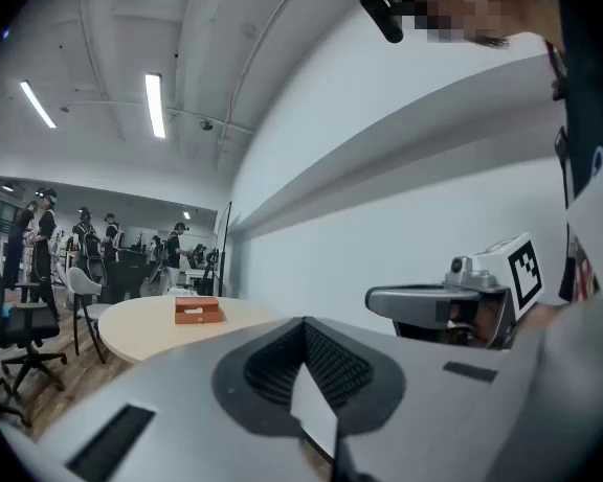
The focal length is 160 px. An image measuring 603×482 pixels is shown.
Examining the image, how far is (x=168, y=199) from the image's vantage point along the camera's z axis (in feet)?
9.024

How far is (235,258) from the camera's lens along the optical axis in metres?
2.439

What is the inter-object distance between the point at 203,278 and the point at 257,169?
1.506 m

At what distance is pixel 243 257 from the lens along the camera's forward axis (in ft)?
6.545

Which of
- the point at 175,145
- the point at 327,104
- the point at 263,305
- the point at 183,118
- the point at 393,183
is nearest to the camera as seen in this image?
the point at 393,183

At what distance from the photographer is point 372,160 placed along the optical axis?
0.560 metres

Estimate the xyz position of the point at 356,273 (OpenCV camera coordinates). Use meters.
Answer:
(0.214, 0.127, 0.589)

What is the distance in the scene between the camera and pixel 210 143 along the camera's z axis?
261.7 cm

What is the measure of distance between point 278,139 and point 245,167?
4.126ft

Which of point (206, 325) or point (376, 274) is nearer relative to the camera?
point (376, 274)

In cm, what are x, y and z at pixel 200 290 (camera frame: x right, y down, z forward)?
(-129.9, 63.3, 178.2)

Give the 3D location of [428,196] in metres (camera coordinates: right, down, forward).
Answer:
(0.391, -0.139, 0.399)

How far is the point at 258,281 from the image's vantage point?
1.431m

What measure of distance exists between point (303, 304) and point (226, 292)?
253.9cm

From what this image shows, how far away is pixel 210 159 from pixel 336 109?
3685 millimetres

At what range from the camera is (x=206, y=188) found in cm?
323.7

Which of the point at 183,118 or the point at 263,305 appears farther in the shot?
the point at 183,118

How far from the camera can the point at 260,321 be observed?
2.664ft

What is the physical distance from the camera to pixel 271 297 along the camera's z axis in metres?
1.149

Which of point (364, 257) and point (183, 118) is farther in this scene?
point (183, 118)

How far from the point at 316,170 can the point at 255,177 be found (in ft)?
3.174

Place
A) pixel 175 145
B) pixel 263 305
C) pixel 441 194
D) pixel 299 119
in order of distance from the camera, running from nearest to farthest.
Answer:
pixel 441 194 < pixel 299 119 < pixel 263 305 < pixel 175 145

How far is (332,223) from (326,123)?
447mm
